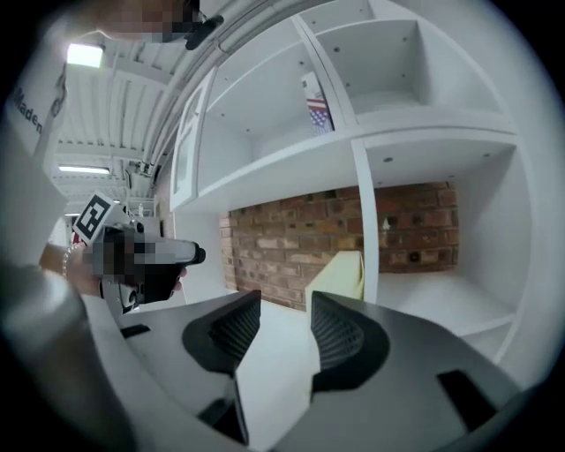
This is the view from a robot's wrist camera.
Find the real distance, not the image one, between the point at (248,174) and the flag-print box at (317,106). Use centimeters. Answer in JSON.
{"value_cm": 20.1}

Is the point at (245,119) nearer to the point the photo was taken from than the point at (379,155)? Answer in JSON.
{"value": false}

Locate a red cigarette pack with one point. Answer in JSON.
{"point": null}

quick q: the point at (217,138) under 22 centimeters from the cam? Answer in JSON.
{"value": false}

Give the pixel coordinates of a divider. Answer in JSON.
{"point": [370, 257]}

